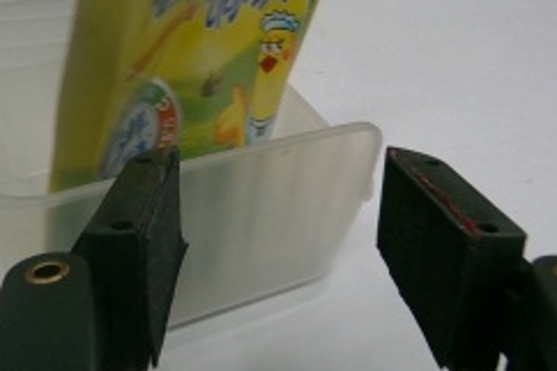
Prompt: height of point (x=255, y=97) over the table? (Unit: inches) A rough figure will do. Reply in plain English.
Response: Its height is 3 in.

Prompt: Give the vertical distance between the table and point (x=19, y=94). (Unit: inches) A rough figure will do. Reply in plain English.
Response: It's 2 in up.

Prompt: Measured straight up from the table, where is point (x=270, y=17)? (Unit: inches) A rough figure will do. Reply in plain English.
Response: Its height is 4 in.

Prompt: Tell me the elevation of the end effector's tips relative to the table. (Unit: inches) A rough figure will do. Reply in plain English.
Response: The tips are 4 in up.

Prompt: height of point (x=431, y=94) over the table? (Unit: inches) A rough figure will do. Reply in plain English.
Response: Its height is 0 in.

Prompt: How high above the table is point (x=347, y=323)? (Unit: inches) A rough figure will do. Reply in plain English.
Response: Its height is 0 in.

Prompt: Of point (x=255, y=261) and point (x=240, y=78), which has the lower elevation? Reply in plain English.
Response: Point (x=255, y=261) is lower.

